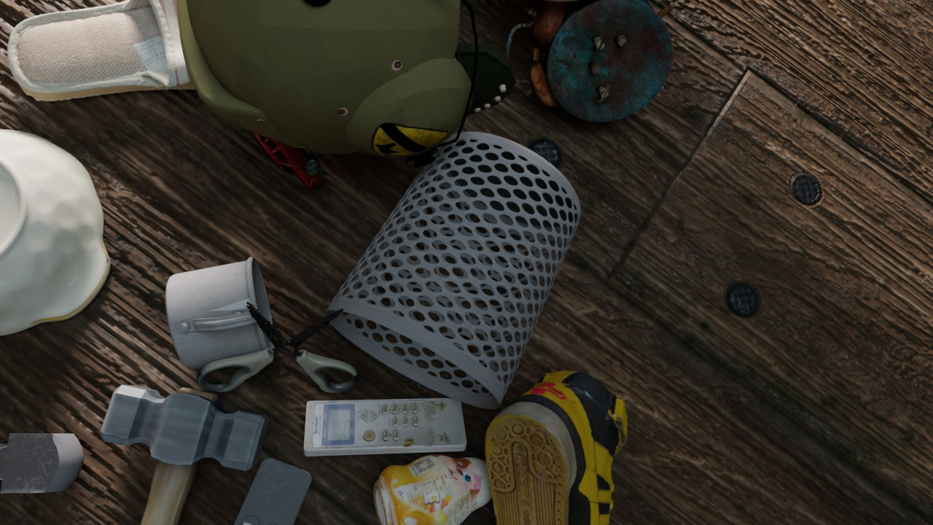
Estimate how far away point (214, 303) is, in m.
0.50
